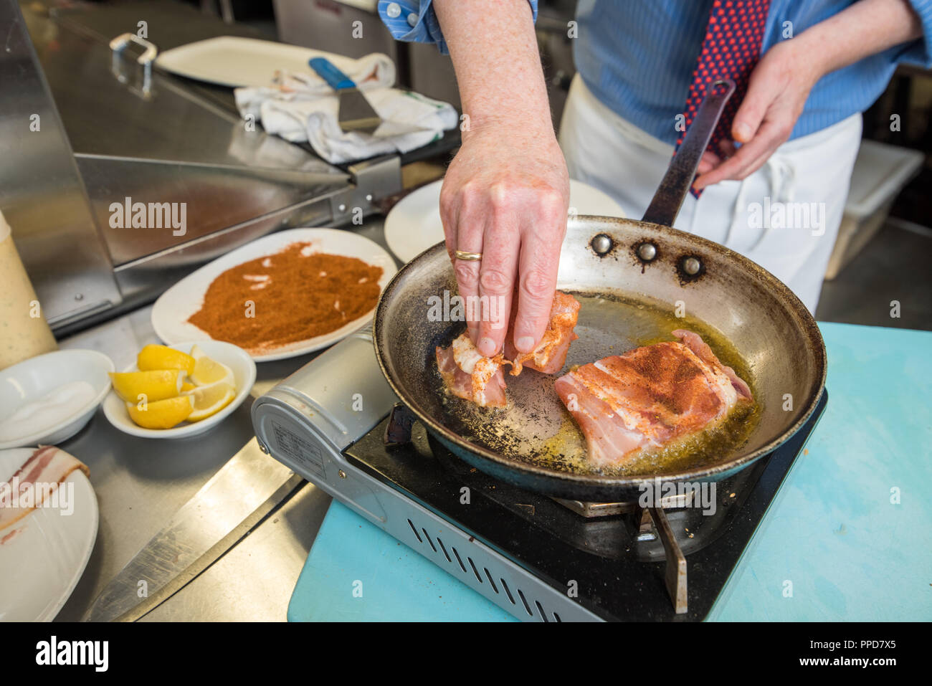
closer one (the white kitchen towel seen at (320, 107), the red seasoning spice seen at (288, 298)):
The red seasoning spice
